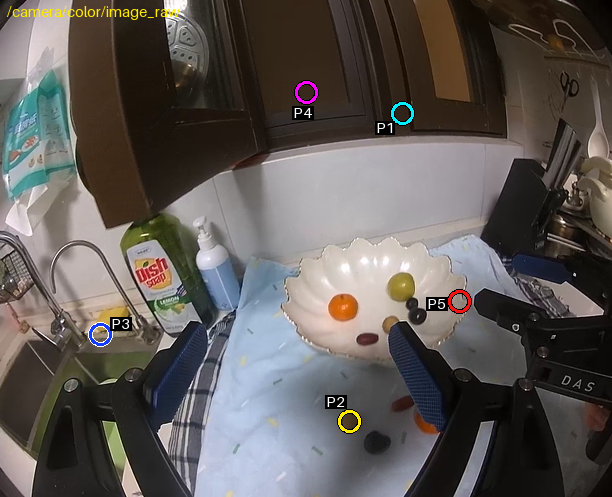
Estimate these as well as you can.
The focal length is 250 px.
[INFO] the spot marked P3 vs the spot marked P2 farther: The spot marked P3.
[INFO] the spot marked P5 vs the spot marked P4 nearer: The spot marked P5.
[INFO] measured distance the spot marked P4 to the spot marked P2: 60.6 centimeters.
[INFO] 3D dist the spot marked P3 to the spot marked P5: 75.3 centimeters.
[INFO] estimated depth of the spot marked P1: 44.9 centimeters.
